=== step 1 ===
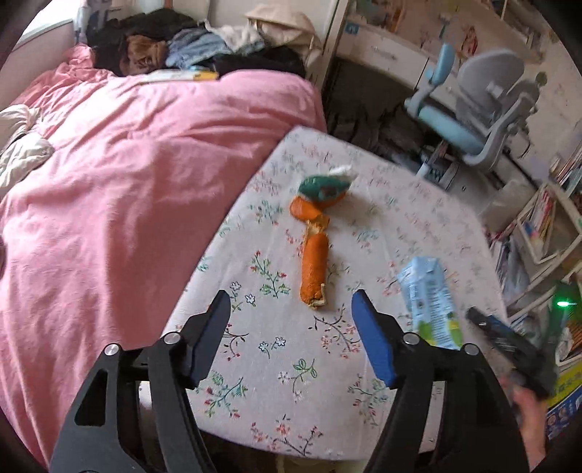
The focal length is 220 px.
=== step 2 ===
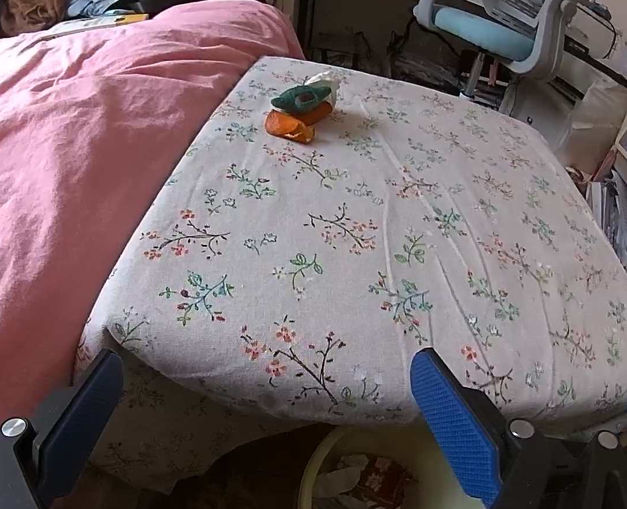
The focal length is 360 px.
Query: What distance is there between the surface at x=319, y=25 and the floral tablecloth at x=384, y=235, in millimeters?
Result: Approx. 1585 millimeters.
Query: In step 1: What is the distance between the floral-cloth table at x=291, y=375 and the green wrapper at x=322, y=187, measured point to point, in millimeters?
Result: Approx. 200 millimeters.
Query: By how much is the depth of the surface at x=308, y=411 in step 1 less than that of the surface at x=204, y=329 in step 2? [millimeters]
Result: 47 millimeters.
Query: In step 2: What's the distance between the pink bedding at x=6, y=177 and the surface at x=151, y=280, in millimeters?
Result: Approx. 170 millimeters.
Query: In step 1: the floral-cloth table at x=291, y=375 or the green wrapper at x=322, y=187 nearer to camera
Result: The floral-cloth table.
